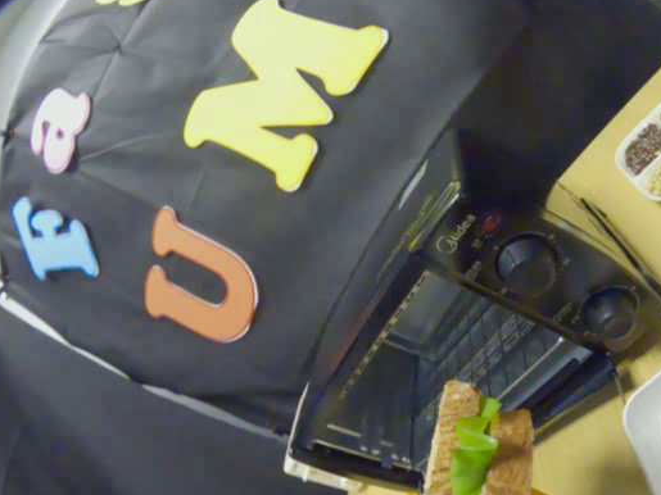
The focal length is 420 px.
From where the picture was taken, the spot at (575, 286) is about 19 centimetres away.
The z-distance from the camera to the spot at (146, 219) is 86 centimetres.
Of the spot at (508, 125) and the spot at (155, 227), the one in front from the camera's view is the spot at (508, 125).
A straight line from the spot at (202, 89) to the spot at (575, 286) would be 73 centimetres long.
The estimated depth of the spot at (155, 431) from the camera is 75 centimetres.
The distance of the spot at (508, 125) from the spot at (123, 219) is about 82 centimetres.
